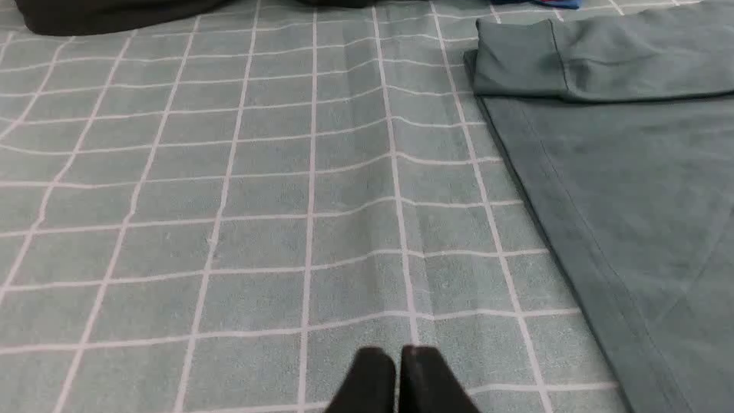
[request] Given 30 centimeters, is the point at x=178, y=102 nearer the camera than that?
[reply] No.
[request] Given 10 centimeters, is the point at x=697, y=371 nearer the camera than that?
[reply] No.
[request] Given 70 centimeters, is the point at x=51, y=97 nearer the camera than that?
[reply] Yes.
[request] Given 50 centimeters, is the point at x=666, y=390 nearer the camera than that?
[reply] Yes.
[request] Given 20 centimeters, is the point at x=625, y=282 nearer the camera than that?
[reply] No.
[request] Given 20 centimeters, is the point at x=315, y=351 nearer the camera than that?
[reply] No.
